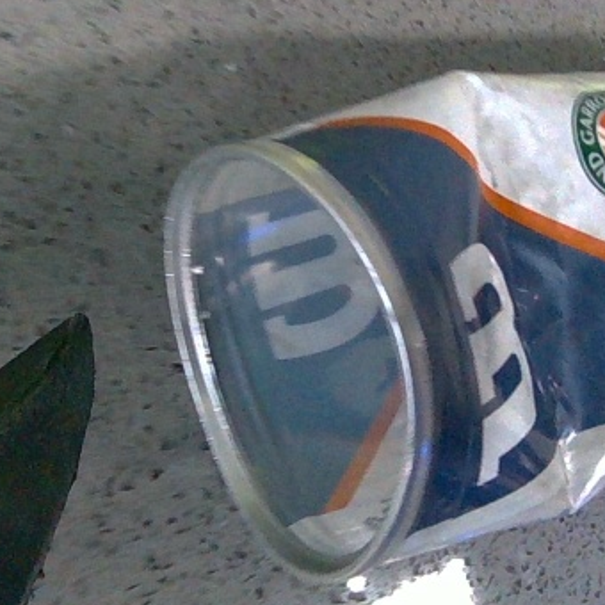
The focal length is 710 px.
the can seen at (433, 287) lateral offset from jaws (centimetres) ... right 1.0
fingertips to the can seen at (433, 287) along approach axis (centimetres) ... 1.0
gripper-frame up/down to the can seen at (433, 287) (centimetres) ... up 0.3
